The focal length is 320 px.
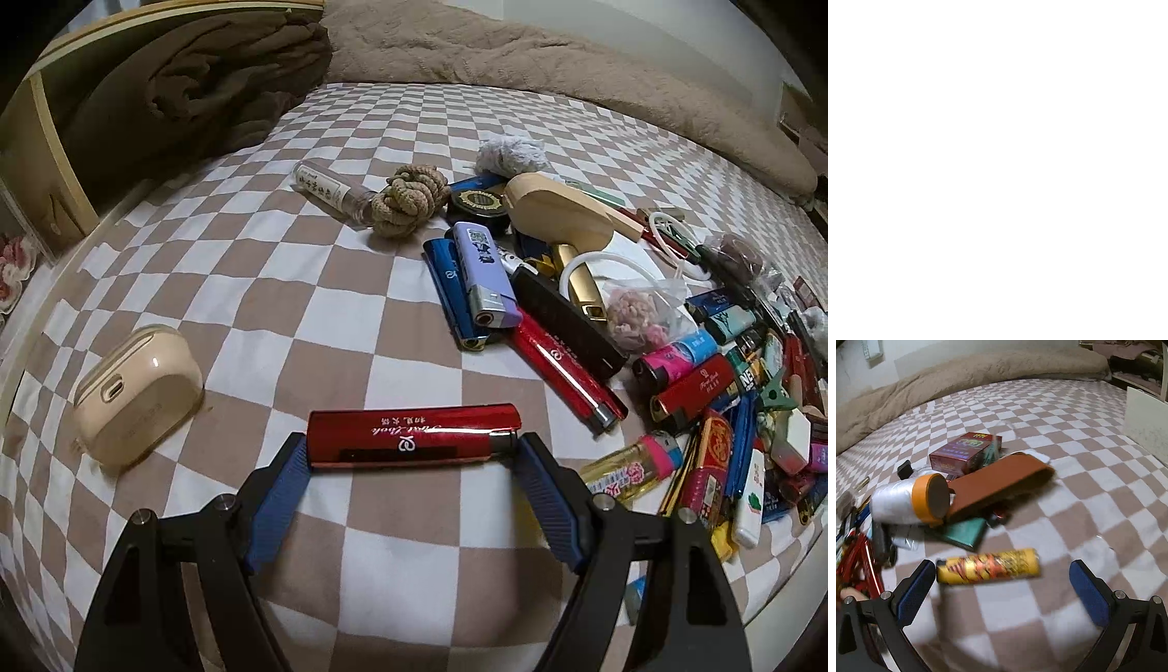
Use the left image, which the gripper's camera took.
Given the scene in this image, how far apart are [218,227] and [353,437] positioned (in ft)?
0.67

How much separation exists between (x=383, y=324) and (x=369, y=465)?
0.227 feet

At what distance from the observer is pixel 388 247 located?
188 mm

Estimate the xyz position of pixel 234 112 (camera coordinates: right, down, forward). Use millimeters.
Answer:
(-236, -325, 287)

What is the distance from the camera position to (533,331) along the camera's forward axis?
143 mm

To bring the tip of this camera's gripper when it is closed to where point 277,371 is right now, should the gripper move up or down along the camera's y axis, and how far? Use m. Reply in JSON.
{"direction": "up", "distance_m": 0.027}

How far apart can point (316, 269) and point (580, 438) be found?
0.16 metres

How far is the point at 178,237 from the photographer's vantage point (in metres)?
0.20

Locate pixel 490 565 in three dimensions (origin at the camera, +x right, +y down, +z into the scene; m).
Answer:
(0.027, 0.072, 0.088)

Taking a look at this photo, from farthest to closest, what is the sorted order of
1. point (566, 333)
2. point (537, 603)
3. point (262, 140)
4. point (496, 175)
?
point (262, 140) > point (496, 175) > point (566, 333) > point (537, 603)

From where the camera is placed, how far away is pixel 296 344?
0.14 m

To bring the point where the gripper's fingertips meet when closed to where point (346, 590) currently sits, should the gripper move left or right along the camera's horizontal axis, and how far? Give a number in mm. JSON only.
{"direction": "left", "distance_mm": 21}

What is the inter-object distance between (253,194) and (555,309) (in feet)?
0.84

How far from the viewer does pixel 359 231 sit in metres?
0.20

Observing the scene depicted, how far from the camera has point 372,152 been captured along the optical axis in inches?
11.12

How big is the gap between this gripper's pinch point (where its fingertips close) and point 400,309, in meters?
0.06

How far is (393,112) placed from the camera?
377 millimetres

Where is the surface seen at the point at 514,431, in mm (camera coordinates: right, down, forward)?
(38, 28, 109)

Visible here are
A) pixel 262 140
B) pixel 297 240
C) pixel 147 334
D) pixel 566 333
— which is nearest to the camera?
pixel 147 334

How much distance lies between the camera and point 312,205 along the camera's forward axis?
0.718 feet

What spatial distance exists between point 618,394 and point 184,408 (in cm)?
19.9

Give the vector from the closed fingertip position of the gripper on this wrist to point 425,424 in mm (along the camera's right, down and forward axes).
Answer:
(5, -11, -22)

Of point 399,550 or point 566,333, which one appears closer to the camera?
point 399,550

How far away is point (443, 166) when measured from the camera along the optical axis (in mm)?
270

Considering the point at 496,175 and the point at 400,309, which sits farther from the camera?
the point at 496,175

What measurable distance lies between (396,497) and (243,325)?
0.366 feet
